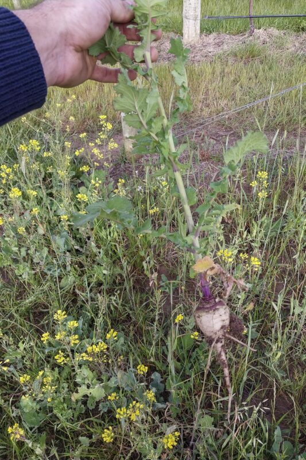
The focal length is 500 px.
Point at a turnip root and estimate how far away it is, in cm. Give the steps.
Pixel: (216, 314)
Opposite edges: (209, 257), (228, 420)
Size in pixels = √((228 - 209)² + (420 - 257)²) = 164 px
Physical size ≈ 22.3 cm
Depth = focal length × physical size / size in pixels = 500 × 22.3 / 164 = 68.0 cm
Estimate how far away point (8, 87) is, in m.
0.674
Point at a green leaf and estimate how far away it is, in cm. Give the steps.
Pixel: (247, 146)
Opposite edges: (224, 158), (266, 137)
Size in pixels = √((266 - 224)² + (158 - 137)²) = 47 px
Physical size ≈ 6.3 cm
Depth = focal length × physical size / size in pixels = 500 × 6.3 / 47 = 67.0 cm
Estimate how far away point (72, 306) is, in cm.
84.6
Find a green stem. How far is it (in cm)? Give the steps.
Pixel: (174, 151)
Opposite edges: (150, 16), (198, 258)
Size in pixels = √((198 - 150)² + (258 - 16)²) = 247 px
Physical size ≈ 32.8 cm
Depth = focal length × physical size / size in pixels = 500 × 32.8 / 247 = 66.4 cm
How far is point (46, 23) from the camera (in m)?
0.719
